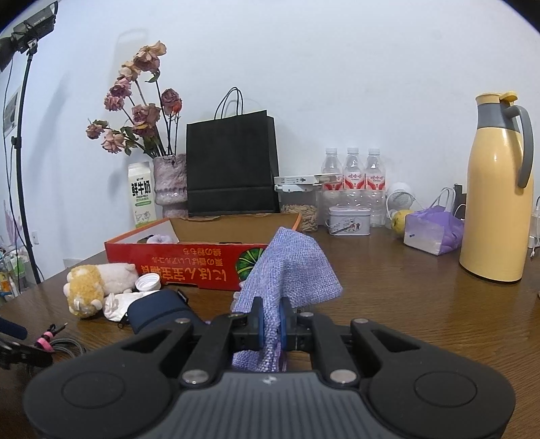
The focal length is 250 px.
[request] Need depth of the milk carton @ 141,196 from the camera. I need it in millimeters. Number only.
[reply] 664
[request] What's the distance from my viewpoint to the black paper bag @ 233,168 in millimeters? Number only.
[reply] 637
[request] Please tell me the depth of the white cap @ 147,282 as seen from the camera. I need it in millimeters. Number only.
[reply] 344
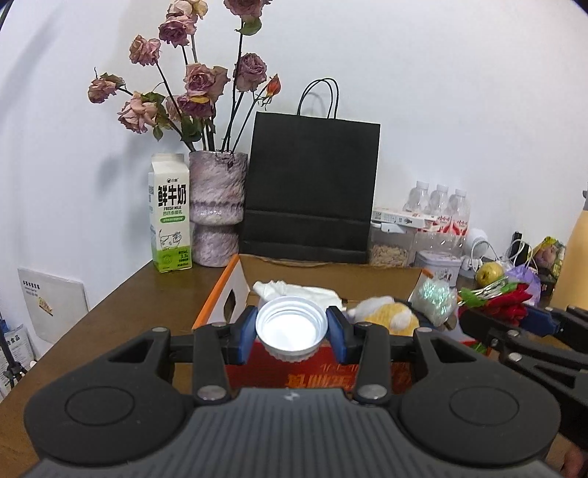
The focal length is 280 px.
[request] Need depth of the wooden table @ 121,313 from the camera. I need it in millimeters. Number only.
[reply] 347
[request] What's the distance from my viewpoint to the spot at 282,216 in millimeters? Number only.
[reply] 538
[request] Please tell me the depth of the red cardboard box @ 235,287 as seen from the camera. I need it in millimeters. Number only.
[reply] 382
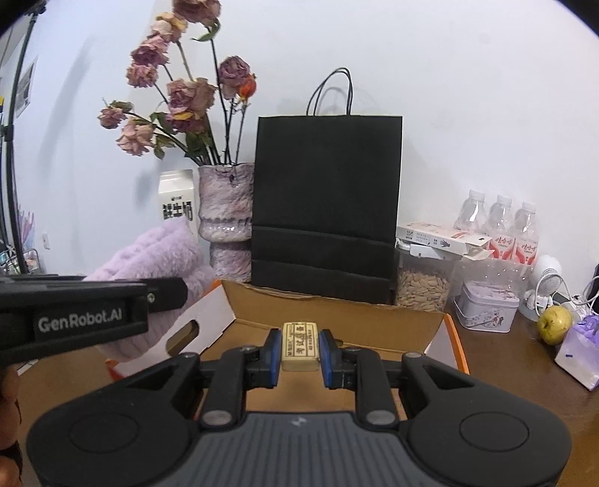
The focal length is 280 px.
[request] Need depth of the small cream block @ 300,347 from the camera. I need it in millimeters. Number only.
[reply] 118
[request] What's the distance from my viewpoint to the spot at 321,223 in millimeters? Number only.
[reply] 453
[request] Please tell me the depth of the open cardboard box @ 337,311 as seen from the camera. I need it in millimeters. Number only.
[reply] 365
